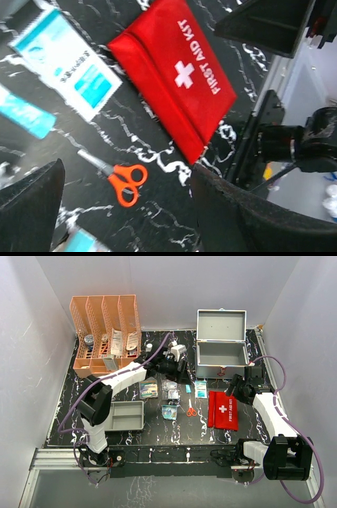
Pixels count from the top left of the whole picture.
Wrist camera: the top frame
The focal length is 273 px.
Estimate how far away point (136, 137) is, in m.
0.31
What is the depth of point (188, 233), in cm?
36.8
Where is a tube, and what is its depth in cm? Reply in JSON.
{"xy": [9, 106], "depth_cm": 22.7}
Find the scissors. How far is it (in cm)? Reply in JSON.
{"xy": [119, 178], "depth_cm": 29.8}
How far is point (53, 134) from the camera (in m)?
0.25
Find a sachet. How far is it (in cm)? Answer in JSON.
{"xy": [66, 64], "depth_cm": 25.8}
